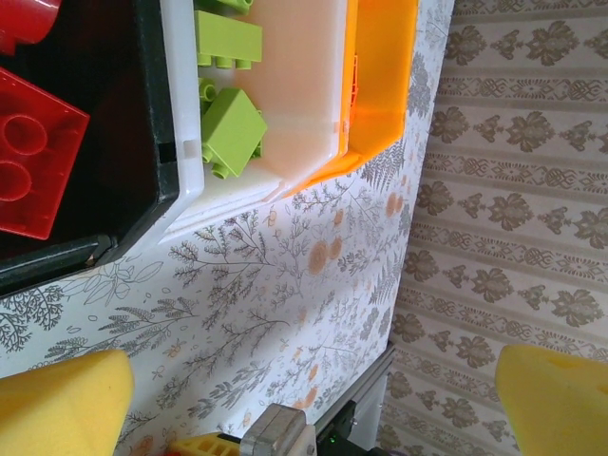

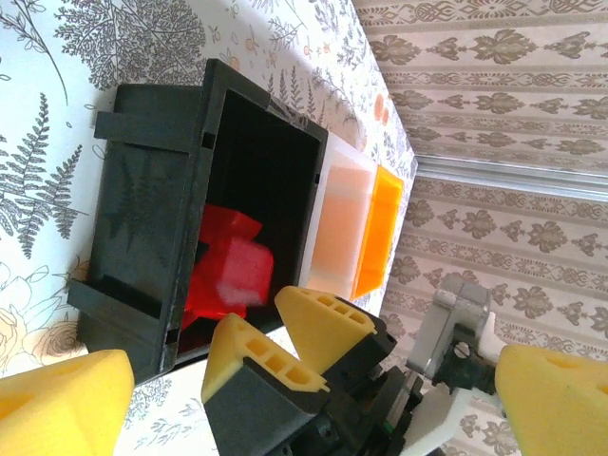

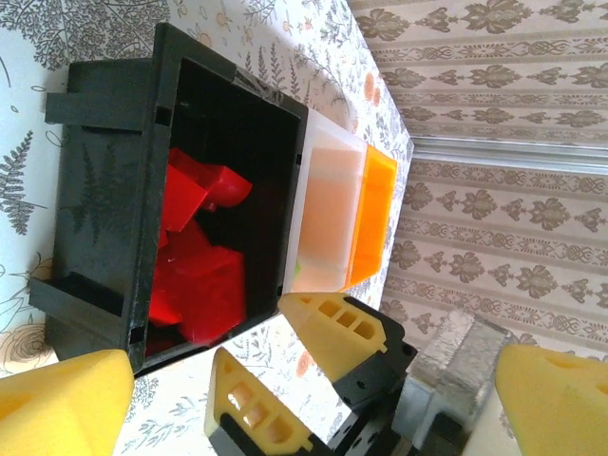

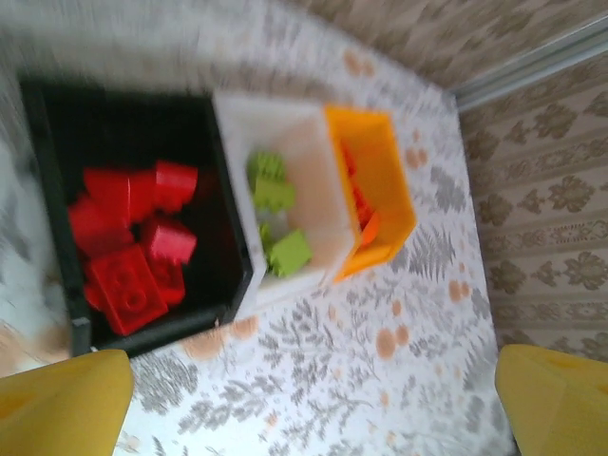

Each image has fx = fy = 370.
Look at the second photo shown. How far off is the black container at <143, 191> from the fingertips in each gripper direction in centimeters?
left: 8.3 / up: 0.9 / forward: 10.2

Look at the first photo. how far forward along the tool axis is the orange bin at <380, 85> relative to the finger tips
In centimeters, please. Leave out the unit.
26.5

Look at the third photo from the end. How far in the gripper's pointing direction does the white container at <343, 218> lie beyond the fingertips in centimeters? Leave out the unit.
26.1

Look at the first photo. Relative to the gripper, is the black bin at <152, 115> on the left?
yes

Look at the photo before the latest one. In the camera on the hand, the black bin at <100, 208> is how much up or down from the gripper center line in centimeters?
up: 0.7

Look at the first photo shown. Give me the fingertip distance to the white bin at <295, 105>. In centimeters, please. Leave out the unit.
17.4

